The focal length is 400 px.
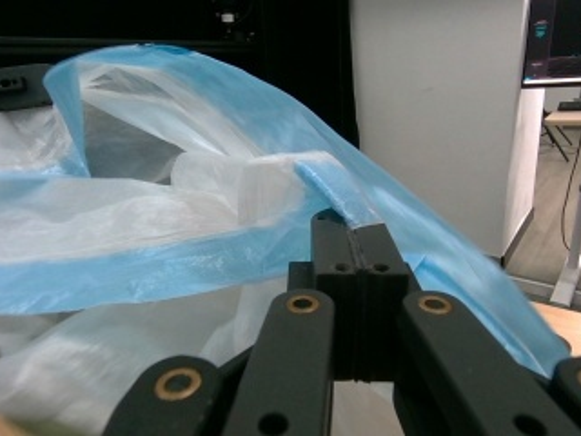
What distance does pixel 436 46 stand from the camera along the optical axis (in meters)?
1.62

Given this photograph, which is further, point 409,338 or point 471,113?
point 471,113

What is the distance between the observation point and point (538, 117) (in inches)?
76.60

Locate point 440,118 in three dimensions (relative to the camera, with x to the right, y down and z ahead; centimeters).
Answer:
(66.6, -43.9, 171.7)

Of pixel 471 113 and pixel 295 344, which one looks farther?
pixel 471 113

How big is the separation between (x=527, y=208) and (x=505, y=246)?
51.9 cm

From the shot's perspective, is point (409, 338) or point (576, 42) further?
point (576, 42)

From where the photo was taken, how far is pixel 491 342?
6.0 cm

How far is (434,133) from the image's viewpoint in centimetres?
175.2

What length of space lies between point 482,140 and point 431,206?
38.1 cm

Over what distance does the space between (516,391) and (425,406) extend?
0.066 feet

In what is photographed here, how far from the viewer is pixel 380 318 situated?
81 millimetres

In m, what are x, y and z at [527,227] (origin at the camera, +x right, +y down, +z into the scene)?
(1.340, 0.056, 2.158)

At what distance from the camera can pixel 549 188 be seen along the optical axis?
273.6 cm

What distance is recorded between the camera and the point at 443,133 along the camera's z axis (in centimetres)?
172.8

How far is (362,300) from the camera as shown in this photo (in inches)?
3.18

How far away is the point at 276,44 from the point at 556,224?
182.3 centimetres

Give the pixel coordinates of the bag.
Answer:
(151,226)
